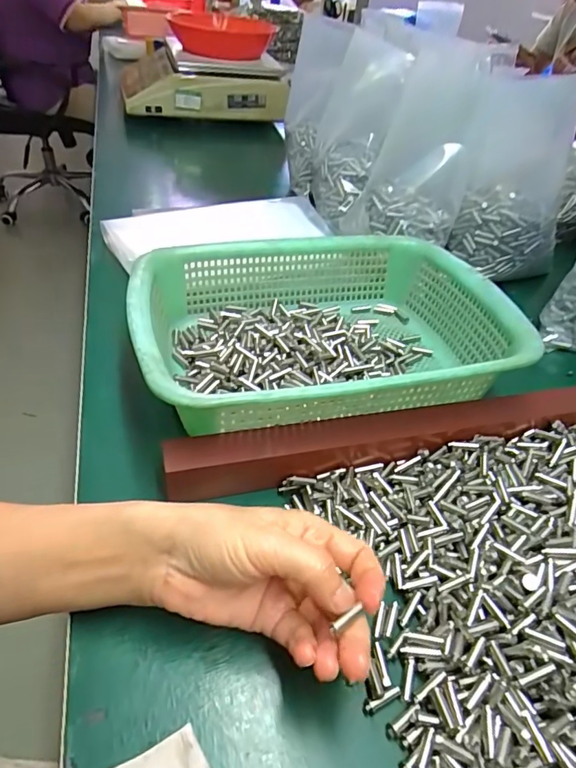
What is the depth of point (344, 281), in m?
0.373
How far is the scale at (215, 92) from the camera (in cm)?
105.3
